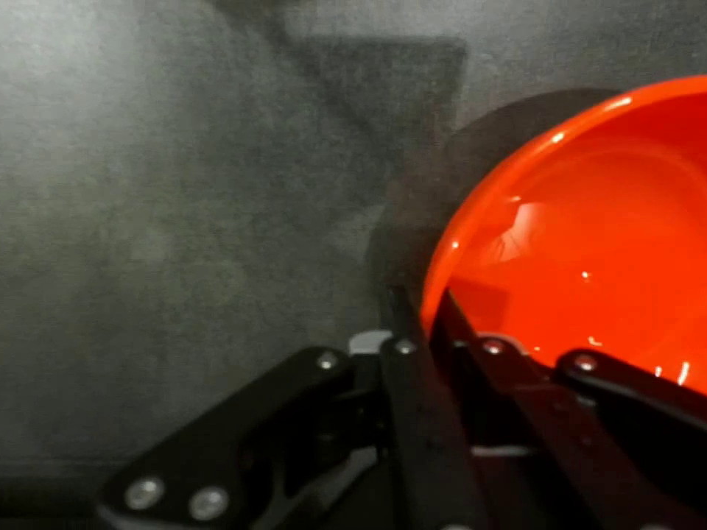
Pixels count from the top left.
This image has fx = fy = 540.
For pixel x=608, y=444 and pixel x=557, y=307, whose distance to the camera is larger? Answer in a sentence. I think pixel x=557, y=307.
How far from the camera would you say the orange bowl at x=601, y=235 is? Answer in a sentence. I'd say 0.181m.
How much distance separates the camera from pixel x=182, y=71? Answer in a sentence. The camera is 0.162m from pixel x=182, y=71.
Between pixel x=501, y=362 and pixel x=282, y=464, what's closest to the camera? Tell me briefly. Pixel x=282, y=464, I think.
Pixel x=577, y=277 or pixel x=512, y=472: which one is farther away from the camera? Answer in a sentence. Pixel x=577, y=277 is deeper.
